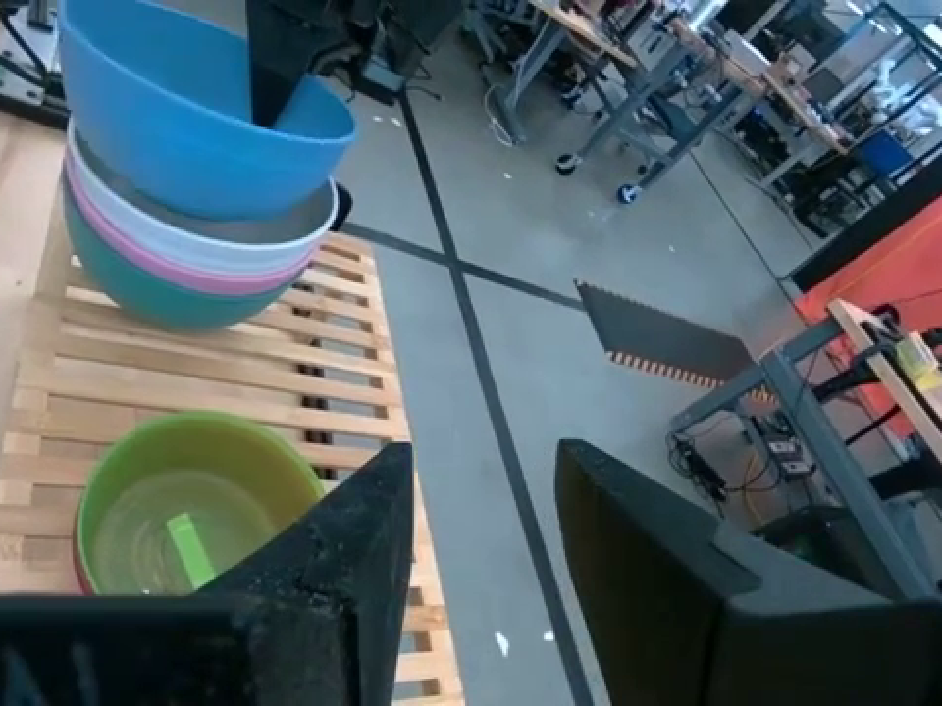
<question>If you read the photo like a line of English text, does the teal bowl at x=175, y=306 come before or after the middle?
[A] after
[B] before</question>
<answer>B</answer>
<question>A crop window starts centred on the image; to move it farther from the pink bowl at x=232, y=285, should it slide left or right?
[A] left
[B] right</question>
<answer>B</answer>
